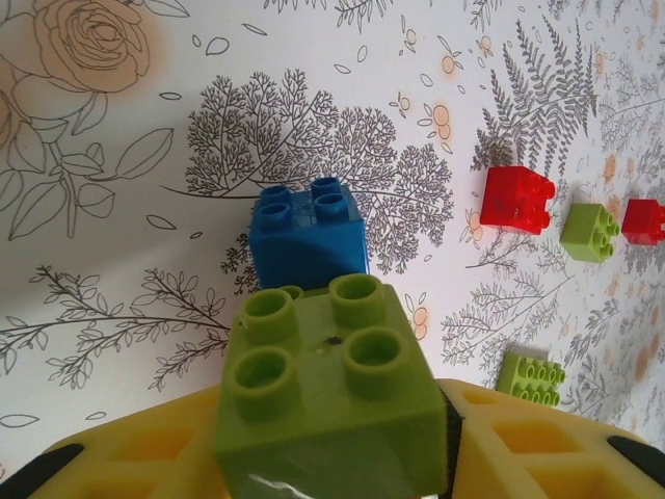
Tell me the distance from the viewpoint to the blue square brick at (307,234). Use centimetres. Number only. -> 11.0
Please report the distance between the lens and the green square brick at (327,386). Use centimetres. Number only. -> 6.6
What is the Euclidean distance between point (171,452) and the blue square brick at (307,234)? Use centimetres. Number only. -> 6.0
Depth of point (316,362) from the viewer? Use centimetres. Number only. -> 7.1
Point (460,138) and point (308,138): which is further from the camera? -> point (460,138)
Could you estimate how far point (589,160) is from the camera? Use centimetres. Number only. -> 29.6
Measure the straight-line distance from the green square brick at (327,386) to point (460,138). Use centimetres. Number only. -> 17.0
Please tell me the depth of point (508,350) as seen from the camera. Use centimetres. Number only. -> 25.5
